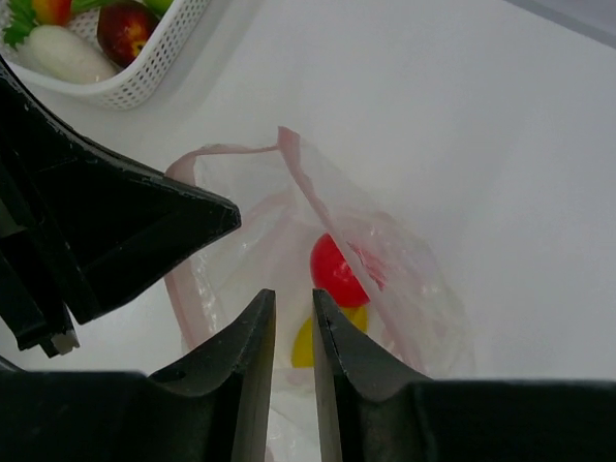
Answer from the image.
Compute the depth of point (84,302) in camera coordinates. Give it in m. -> 0.155
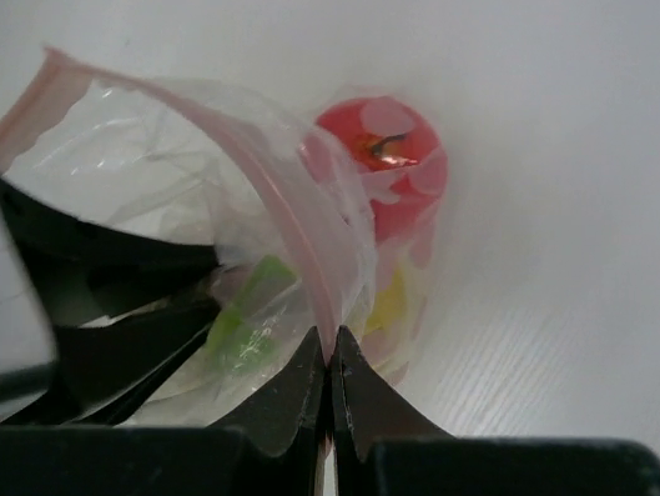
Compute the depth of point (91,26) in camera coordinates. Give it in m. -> 0.386
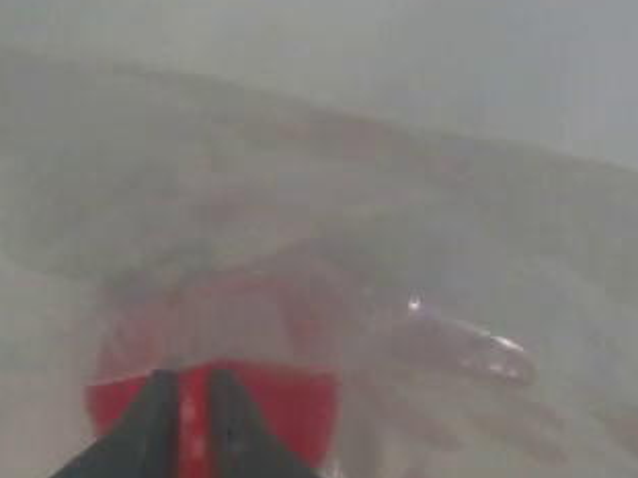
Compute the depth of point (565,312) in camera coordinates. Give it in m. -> 0.313
